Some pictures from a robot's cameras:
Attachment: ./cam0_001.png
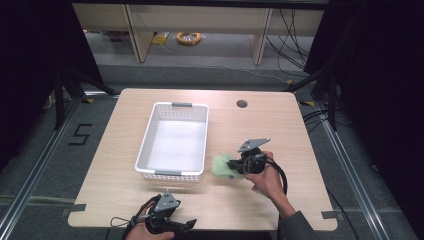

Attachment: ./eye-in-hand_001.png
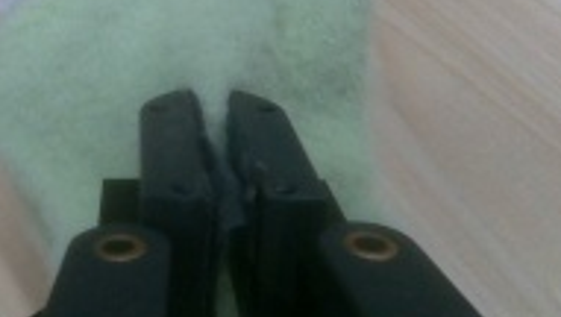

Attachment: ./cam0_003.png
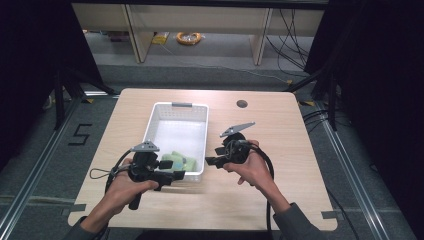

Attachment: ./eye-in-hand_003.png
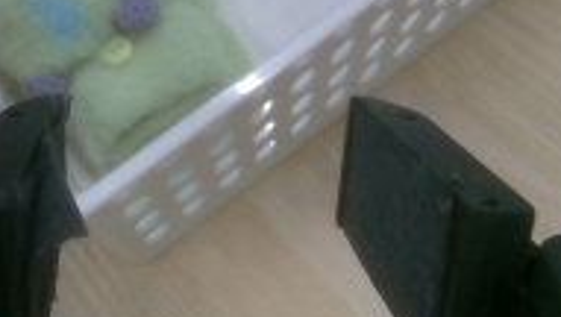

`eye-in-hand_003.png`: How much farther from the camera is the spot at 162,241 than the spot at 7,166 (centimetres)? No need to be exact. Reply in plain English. The depth gap between the spot at 7,166 and the farther spot at 162,241 is 14cm.
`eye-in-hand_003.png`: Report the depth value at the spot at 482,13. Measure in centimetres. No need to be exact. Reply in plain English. The range from the camera to the spot at 482,13 is 26cm.
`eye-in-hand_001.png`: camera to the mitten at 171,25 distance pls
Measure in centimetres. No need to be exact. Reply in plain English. The mitten at 171,25 sits 12cm from the camera.
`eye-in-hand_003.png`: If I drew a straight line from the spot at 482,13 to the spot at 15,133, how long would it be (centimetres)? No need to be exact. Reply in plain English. The spot at 482,13 and the spot at 15,133 sit about 21cm from each other.
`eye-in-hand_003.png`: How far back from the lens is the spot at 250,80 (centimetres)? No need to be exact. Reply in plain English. Relative to the camera, the spot at 250,80 sits at a depth of 16cm.
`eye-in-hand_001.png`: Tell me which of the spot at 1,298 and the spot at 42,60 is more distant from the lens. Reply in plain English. Of the spot at 1,298 and the spot at 42,60, the one sitting further away is the spot at 1,298.
